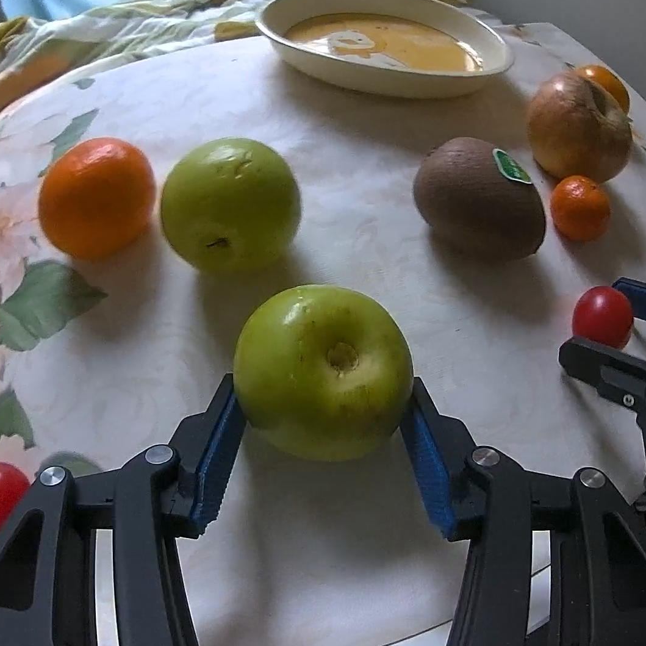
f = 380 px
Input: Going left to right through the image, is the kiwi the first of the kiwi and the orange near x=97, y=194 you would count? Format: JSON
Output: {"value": "no"}
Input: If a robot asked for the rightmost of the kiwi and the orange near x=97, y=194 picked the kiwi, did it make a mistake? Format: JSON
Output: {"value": "no"}
